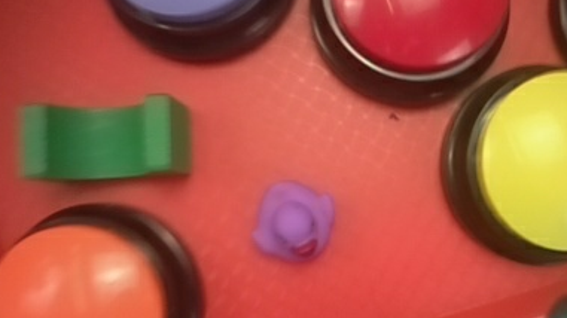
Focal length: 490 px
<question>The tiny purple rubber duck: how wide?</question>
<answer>29mm.</answer>
